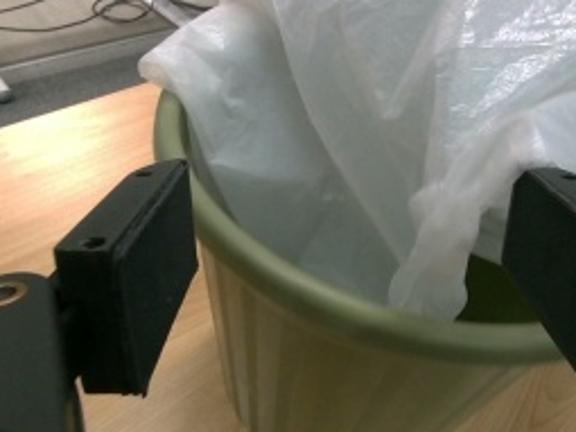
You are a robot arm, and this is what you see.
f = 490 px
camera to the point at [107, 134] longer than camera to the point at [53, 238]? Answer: yes
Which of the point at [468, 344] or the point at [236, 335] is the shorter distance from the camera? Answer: the point at [468, 344]
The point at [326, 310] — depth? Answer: 13.7 centimetres
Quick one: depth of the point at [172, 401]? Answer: 30.9 centimetres
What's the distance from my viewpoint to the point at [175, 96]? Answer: 19.4 centimetres
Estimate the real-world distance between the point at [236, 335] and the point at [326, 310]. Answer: 7.5 centimetres
